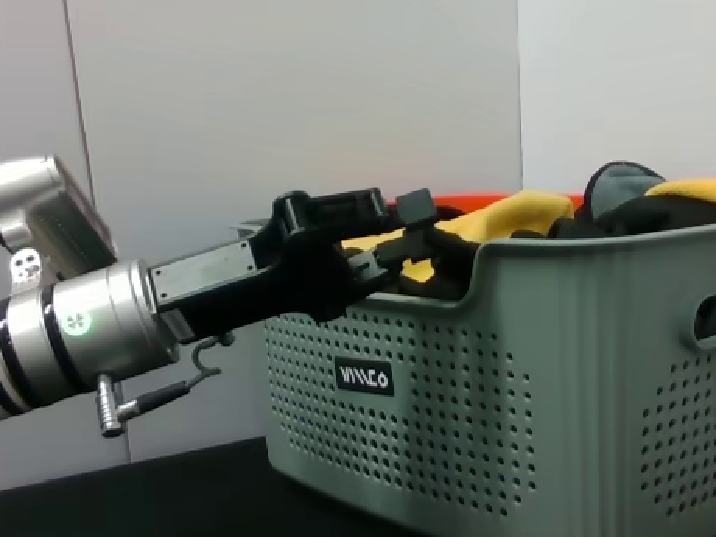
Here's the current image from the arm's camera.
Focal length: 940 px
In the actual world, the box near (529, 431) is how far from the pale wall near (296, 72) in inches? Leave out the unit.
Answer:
16.8
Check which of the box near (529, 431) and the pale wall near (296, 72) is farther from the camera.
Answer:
pale wall
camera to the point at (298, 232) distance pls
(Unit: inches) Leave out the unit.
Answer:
17.0
